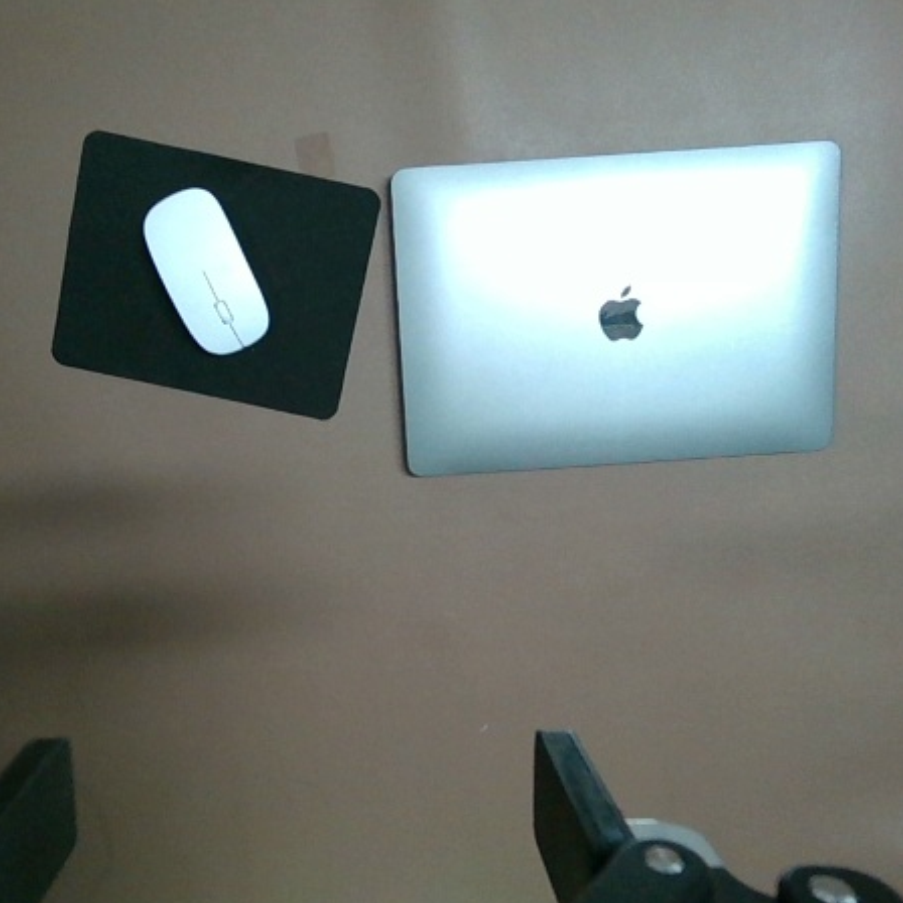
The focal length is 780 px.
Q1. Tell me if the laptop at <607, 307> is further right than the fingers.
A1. Yes

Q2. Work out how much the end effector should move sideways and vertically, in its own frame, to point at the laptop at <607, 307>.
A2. Right by 18.3 cm, up by 13.2 cm

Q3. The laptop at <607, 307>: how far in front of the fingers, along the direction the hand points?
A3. Around 38.7 cm

